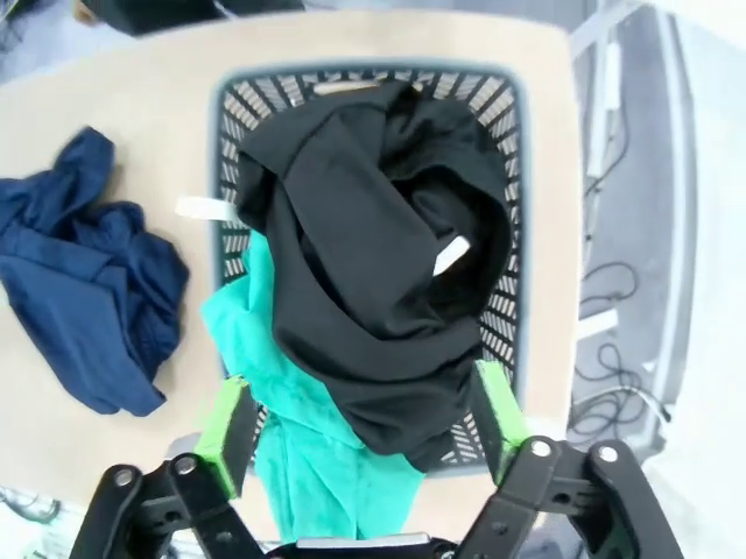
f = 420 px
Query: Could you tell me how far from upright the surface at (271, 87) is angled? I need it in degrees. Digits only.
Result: 13
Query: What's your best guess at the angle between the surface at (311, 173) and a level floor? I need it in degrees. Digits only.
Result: 15
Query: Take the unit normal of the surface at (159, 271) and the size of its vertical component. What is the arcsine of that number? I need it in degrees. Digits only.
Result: 47
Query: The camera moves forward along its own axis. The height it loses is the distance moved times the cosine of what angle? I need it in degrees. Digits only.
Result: 6
